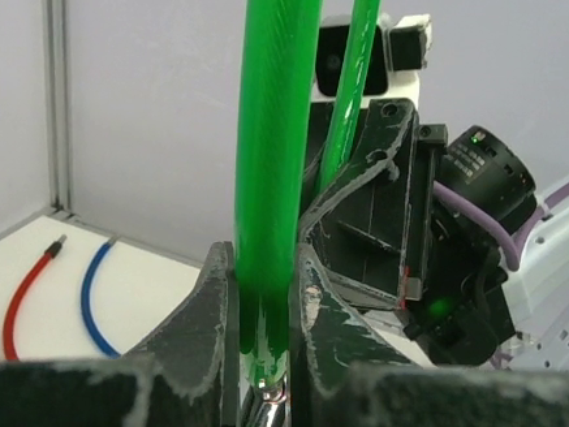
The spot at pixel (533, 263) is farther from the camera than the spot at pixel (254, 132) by 282 mm.
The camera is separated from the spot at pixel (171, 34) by 823 mm.
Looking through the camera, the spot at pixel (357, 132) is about 275 mm away.
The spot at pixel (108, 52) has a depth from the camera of 871 mm.
